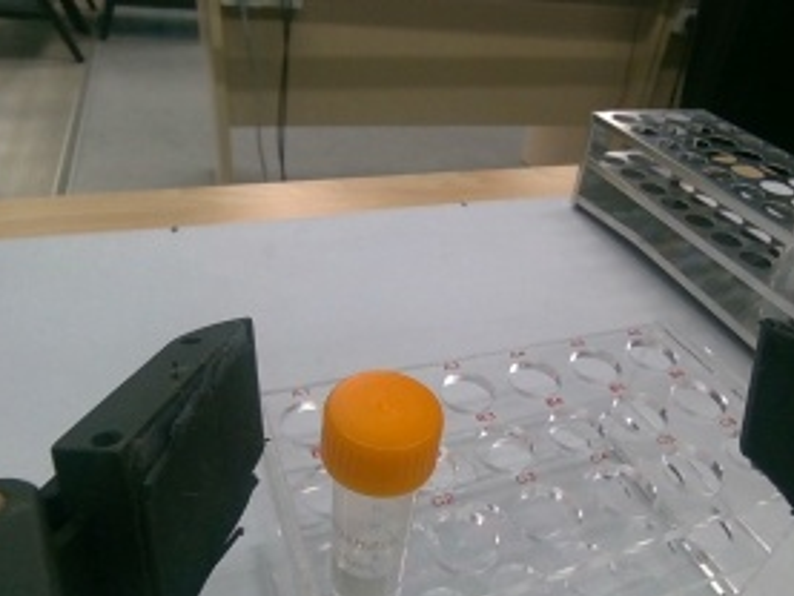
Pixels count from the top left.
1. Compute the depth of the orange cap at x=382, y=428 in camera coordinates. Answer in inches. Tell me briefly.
From where the picture was taken, the orange cap at x=382, y=428 is about 4.0 in away.
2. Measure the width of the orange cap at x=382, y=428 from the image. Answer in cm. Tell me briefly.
The orange cap at x=382, y=428 is approximately 1.9 cm in width.
